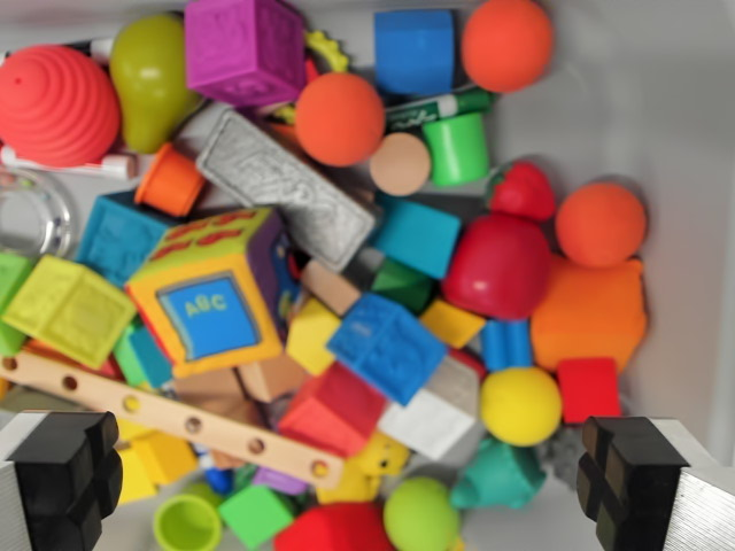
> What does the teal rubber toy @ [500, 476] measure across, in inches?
My estimate is 2.6 inches.
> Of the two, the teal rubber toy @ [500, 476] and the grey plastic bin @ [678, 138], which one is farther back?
The teal rubber toy, it's more distant.
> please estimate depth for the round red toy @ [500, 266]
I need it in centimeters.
Close to 39.7 centimeters.
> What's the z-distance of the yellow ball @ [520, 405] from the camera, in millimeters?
Maybe 436 millimeters.
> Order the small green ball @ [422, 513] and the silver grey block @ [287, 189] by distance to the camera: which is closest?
The silver grey block sits closer.
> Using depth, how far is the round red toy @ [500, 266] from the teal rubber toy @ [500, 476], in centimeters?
It's about 17.3 centimeters.
